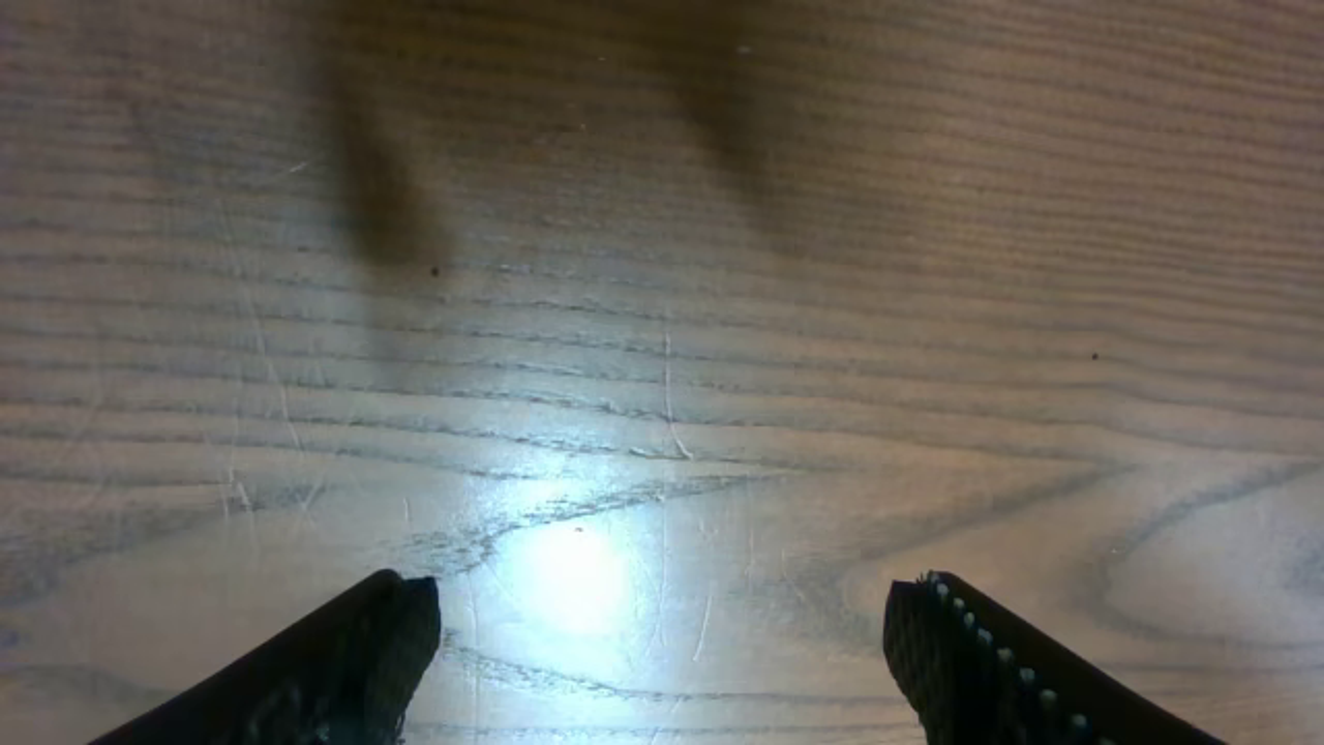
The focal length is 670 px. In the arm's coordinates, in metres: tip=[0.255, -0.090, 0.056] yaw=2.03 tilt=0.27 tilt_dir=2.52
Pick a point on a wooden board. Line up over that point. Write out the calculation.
Wooden board: at (669, 317)
Going straight down, the gripper lands at: (594, 425)
Offset right in the image ~ 0.018 m
Offset up in the image ~ 0.025 m
Image right, in the arm's axes = (cos(yaw), sin(yaw)) = (cos(2.03), sin(2.03)) = (-0.443, 0.896)
Image up, in the arm's axes = (-sin(yaw), cos(yaw)) = (-0.896, -0.443)
Move = offset right * image right + offset up * image up = 0.018 * (-0.443, 0.896) + 0.025 * (-0.896, -0.443) = (-0.030, 0.005) m
Target = tip + move = (0.255, -0.090) + (-0.030, 0.005) = (0.225, -0.085) m
Distance to move = sqrt((-0.030)**2 + 0.005**2) = 0.030 m
Lined up before the move (within 0.02 m)? 0.030 >= 0.02, so no
